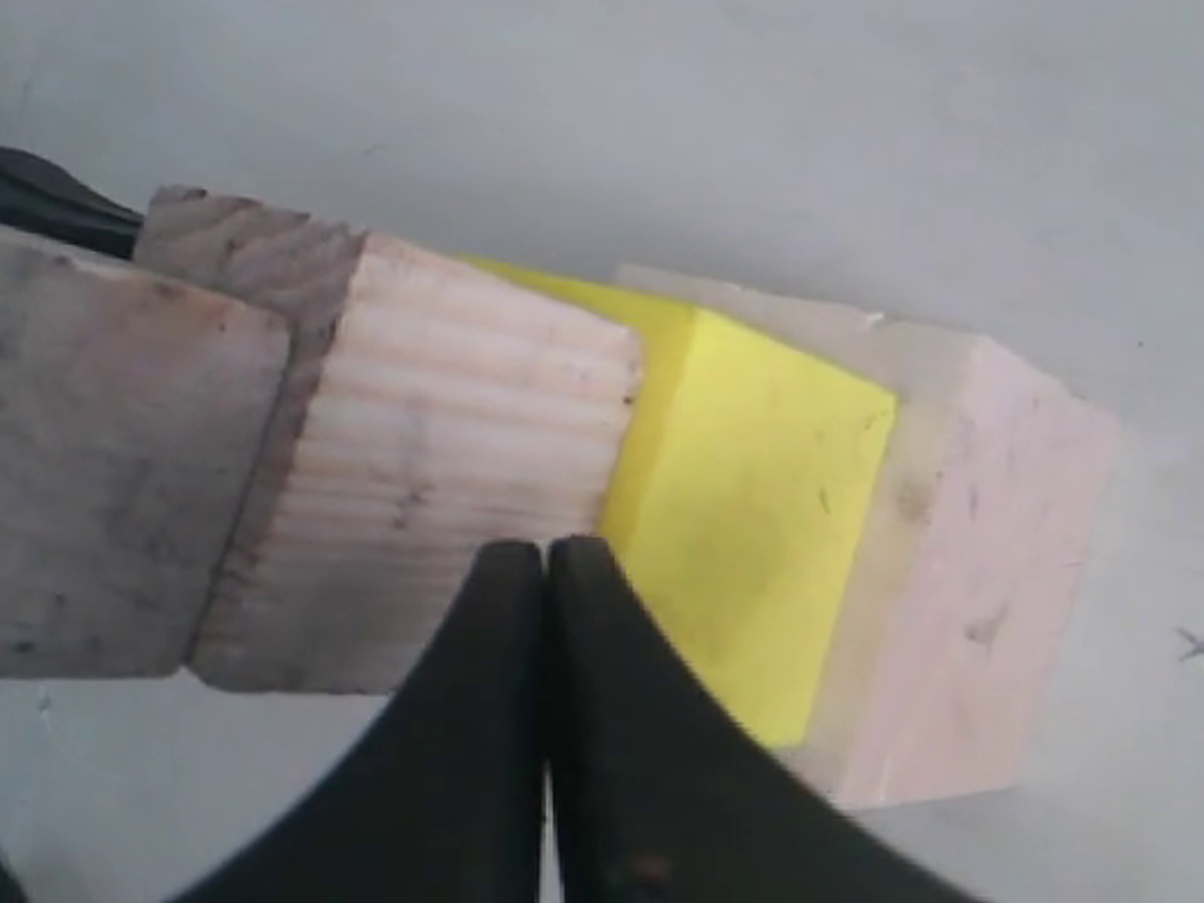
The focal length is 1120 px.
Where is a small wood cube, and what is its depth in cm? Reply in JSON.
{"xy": [455, 410], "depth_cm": 12.7}
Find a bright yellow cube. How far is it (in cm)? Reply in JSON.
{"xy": [755, 444], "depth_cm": 15.9}
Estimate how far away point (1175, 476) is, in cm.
23.0
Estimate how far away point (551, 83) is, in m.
0.377
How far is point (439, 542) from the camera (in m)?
0.129
